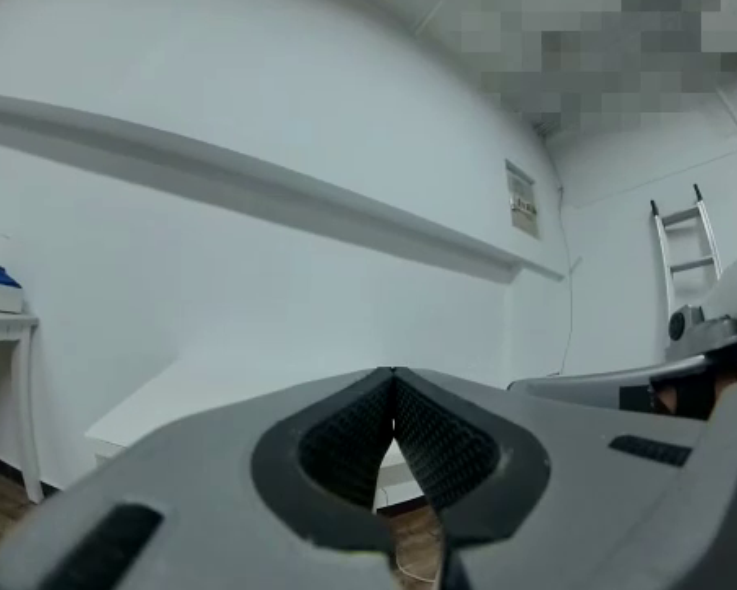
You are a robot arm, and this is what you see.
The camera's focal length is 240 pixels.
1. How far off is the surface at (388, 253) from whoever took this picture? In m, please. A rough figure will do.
~1.13 meters
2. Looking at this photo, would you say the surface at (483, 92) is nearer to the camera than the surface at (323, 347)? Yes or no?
no
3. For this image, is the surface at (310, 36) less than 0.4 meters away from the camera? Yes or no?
no
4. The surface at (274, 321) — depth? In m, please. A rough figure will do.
~0.89 meters
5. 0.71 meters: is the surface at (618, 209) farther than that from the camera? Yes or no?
yes
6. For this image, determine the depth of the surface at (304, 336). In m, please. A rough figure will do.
~0.94 meters
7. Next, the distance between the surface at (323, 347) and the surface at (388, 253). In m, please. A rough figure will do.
~0.51 meters
